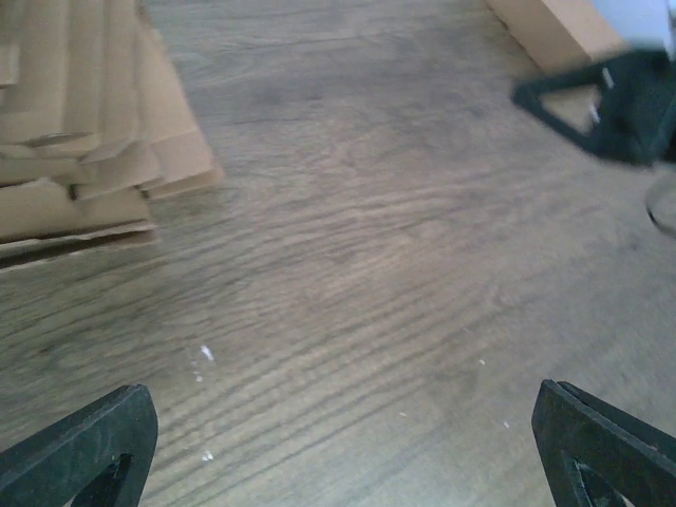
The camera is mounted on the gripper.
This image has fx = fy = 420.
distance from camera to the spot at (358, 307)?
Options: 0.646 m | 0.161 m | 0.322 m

0.322 m

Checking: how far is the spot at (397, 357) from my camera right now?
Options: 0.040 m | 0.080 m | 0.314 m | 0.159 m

0.314 m

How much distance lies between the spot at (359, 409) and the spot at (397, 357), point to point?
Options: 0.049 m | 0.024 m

0.049 m

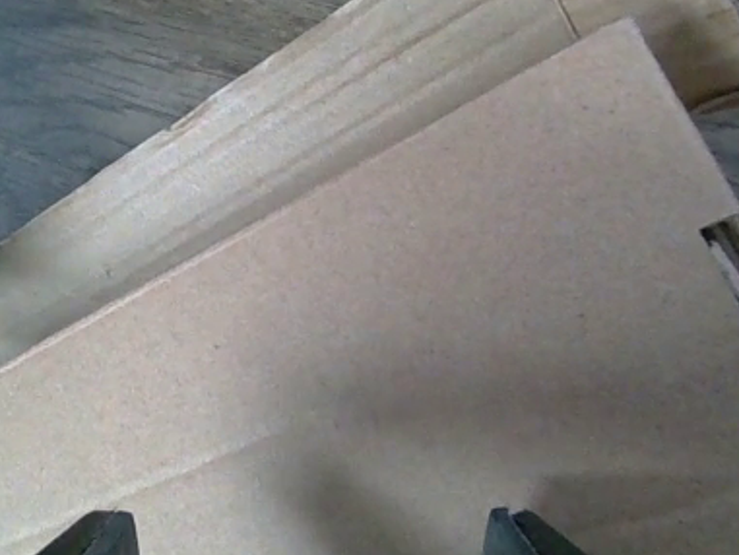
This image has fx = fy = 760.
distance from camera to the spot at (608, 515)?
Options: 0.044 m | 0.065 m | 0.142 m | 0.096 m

0.096 m

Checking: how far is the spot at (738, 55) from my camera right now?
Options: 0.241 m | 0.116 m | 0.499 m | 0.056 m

0.116 m

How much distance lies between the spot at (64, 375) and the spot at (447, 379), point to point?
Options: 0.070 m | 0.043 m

0.070 m

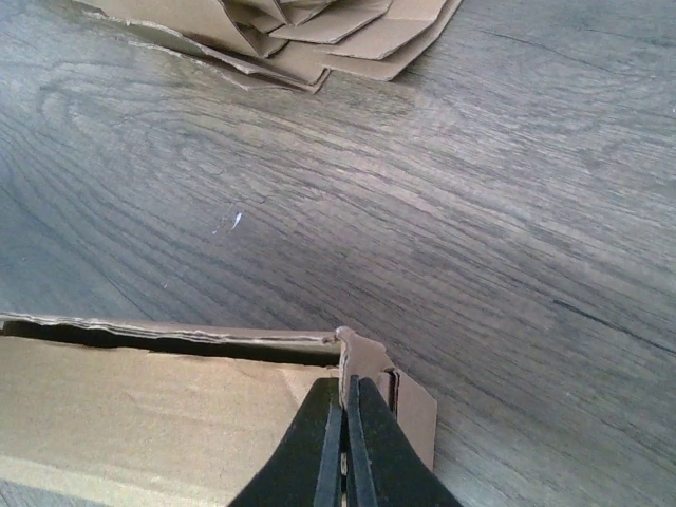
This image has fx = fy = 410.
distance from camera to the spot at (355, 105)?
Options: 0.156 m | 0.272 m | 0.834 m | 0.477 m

0.272 m

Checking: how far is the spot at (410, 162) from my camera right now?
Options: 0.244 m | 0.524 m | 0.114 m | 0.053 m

0.244 m

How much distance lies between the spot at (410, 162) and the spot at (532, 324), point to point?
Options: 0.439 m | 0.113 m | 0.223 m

0.113 m

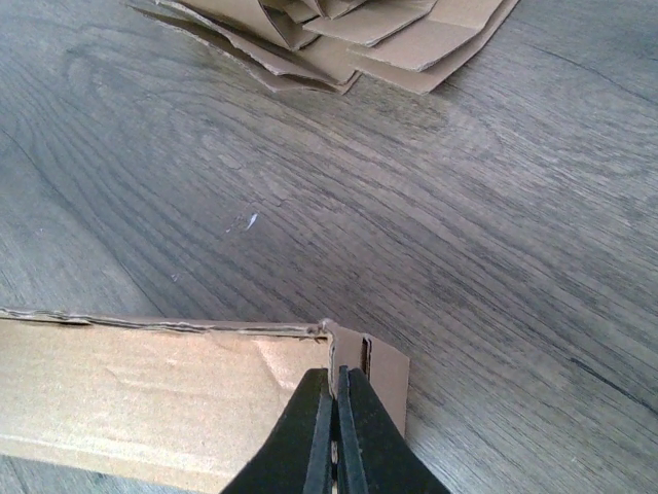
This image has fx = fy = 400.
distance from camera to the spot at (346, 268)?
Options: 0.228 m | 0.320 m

0.228 m

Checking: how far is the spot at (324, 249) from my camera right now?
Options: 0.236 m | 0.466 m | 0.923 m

0.236 m

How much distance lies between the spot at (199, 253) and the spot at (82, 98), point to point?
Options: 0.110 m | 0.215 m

0.215 m

